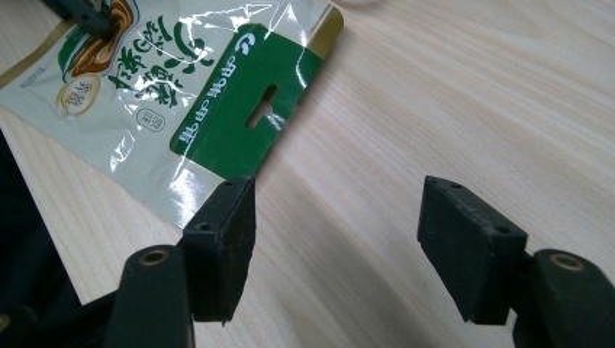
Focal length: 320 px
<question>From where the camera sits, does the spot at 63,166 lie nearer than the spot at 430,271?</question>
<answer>nope</answer>
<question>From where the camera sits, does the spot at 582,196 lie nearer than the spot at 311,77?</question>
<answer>yep</answer>
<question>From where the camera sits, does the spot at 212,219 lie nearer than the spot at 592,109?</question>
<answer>yep</answer>
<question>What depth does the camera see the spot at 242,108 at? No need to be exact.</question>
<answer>15 cm</answer>
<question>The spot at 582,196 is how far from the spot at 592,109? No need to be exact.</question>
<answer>4 cm</answer>
